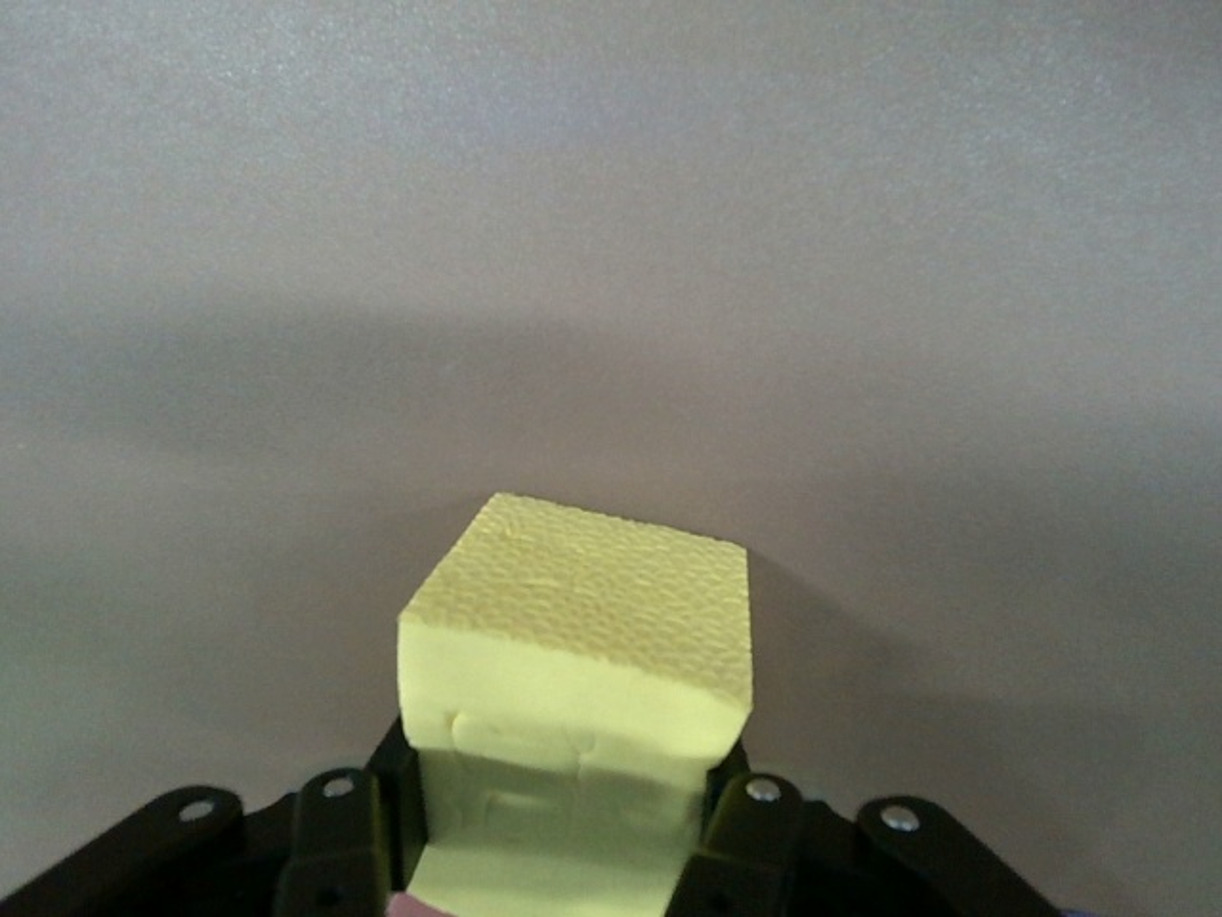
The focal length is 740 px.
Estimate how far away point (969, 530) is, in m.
0.16
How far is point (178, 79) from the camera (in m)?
0.15
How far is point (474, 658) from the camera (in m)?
0.12
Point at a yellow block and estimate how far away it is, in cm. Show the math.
Position in the image: (575, 644)
Edge pixels: (401, 705), (749, 705)
Size in pixels = 749 - 401 = 348 px
Physical size ≈ 5.8 cm
Distance from the camera = focal length * physical size / size in pixels = 740 * 5.8 / 348 = 12.3 cm
